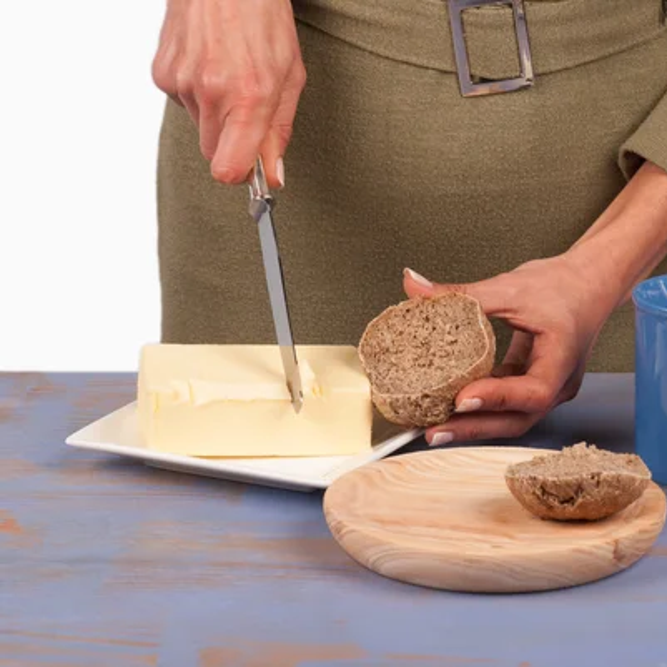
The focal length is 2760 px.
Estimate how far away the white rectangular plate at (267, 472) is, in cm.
143.7
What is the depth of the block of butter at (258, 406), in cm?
144.2
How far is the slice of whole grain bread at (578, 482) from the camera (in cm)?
132.4
